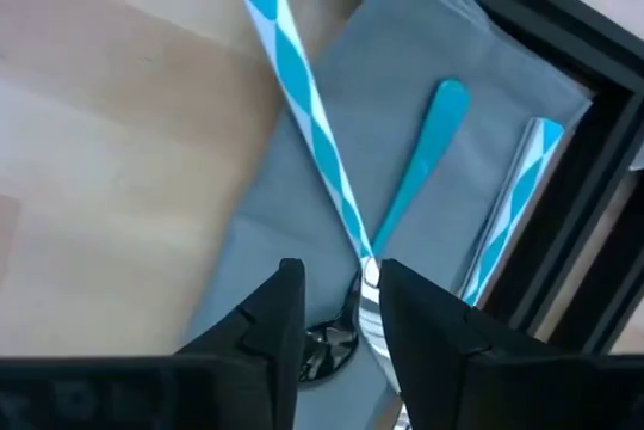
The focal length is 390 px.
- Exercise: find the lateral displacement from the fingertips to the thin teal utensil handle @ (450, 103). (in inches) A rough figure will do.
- right: 2 inches
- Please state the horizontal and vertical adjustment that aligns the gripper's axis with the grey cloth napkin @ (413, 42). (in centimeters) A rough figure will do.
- right: 3 centimeters, then up: 7 centimeters
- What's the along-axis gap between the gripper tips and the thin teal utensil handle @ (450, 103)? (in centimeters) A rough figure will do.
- around 9 centimeters
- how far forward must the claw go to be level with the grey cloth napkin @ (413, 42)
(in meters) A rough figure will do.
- around 0.09 meters
